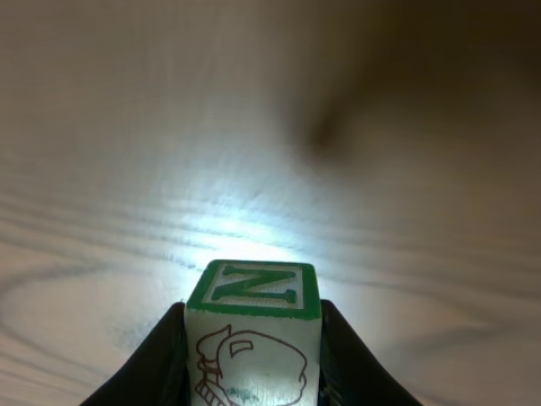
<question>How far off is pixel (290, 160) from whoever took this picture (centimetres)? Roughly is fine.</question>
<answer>It's 16 centimetres away.</answer>
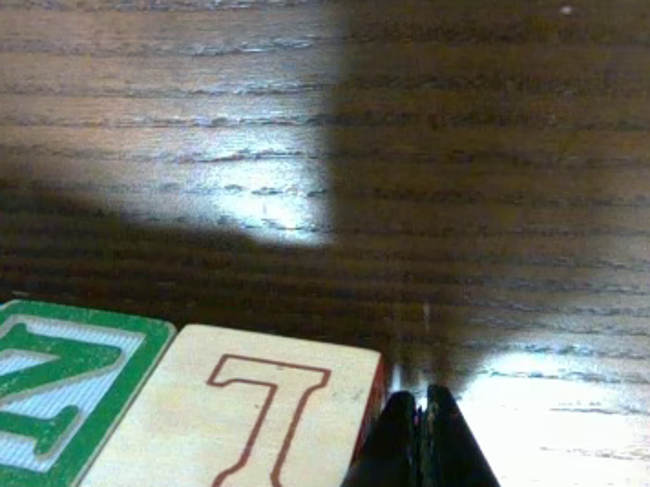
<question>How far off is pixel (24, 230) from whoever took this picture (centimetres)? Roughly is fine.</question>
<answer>It's 10 centimetres away.</answer>
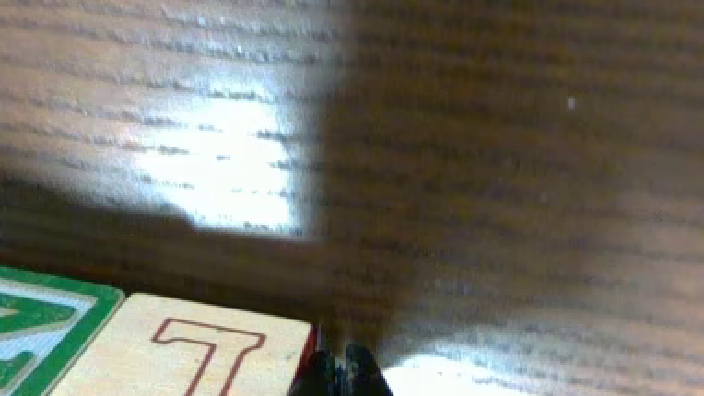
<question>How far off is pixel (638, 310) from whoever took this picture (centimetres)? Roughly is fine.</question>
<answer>It's 9 centimetres away.</answer>
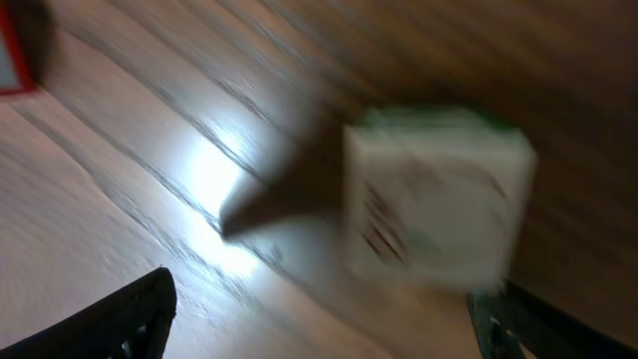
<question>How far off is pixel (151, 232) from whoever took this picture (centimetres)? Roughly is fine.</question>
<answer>It's 11 centimetres away.</answer>
